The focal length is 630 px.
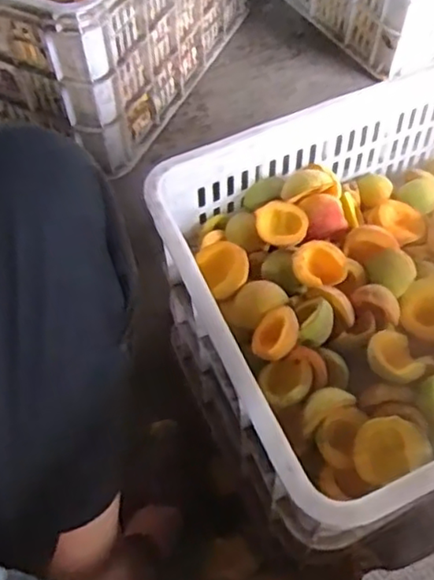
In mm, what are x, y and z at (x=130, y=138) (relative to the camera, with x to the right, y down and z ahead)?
(-119, -215, 876)

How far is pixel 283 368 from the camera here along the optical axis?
525 mm

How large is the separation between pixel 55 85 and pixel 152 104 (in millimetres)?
162

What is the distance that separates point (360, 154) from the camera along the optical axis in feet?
2.19

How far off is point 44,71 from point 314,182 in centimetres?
39.9

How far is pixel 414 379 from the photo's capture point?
0.52 metres

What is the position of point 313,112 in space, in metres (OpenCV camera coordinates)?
(0.098, -0.179, 0.612)

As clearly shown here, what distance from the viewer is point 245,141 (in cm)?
58.6

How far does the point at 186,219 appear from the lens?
61.1 centimetres

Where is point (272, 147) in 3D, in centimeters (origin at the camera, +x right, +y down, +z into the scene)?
(5.6, -14.1, 60.5)

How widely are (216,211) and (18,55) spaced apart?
14.22 inches

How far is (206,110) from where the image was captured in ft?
3.45

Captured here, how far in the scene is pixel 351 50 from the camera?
1026 millimetres

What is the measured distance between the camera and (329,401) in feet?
1.66

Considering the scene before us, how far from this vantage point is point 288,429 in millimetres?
503
